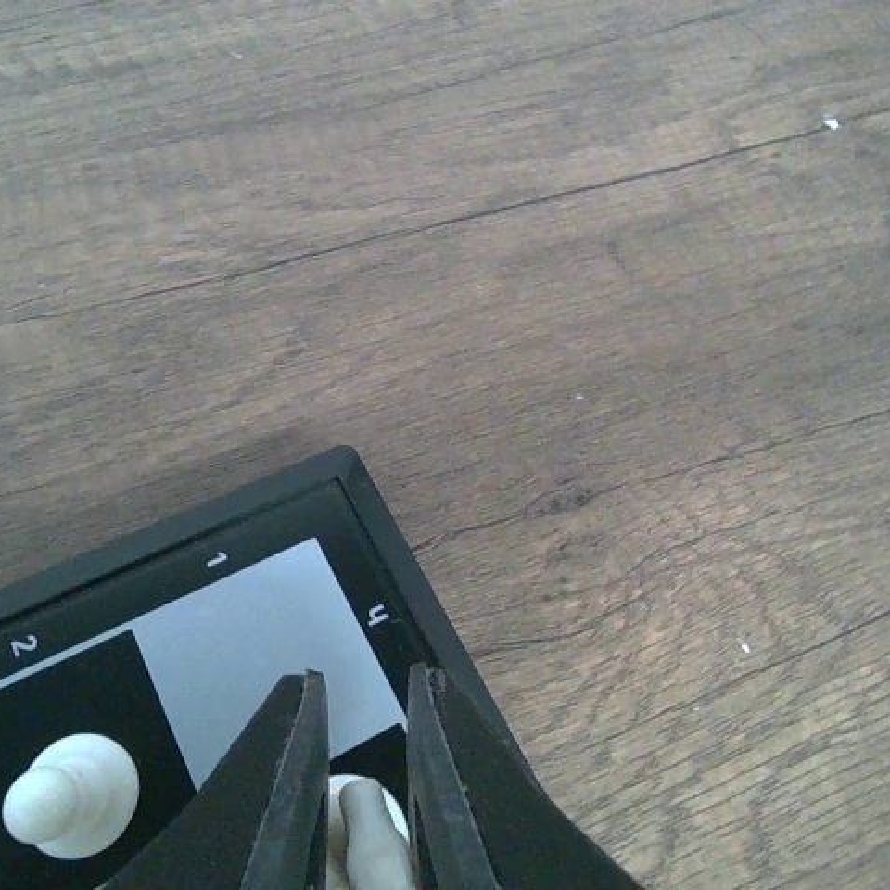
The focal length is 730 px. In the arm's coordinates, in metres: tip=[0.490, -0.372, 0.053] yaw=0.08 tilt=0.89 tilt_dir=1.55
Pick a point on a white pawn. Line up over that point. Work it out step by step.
White pawn: pixel (75, 798)
Spot straight below the gripper: (354, 729)
Offset right in the image ~ -0.036 m
Offset up in the image ~ -0.010 m
Image right, in the arm's axes = (cos(yaw), sin(yaw)) = (cos(0.08), sin(0.08)) = (0.997, 0.080)
Image up, in the arm's axes = (-sin(yaw), cos(yaw)) = (-0.080, 0.997)
Move = offset right * image right + offset up * image up = -0.036 * (0.997, 0.080) + (-0.010) * (-0.080, 0.997) = (-0.035, -0.013) m
New position = tip + move = (0.490, -0.372) + (-0.035, -0.013) = (0.455, -0.385) m
Distance to move = sqrt((-0.035)**2 + (-0.013)**2) = 0.037 m
Lined up before moving (within 0.02 m)? 0.037 >= 0.02, so no
